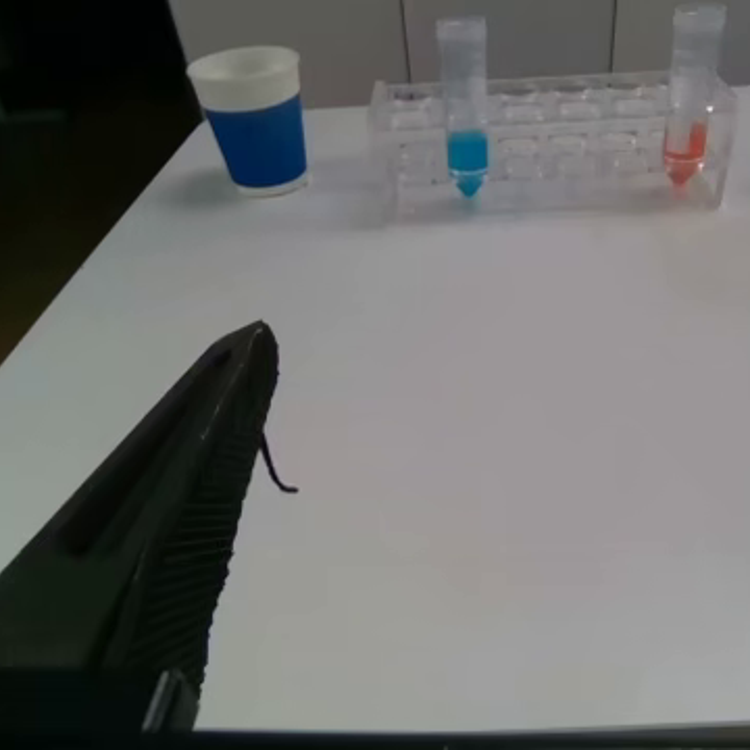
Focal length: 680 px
Numbering them 1 and 2 from the right in this photo, which gets number 1, the white-and-blue paper cup or the blue-pigment test tube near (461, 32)?
the blue-pigment test tube

Does the left side of the frame lie nearer to the white-and-blue paper cup than the right side does?
yes

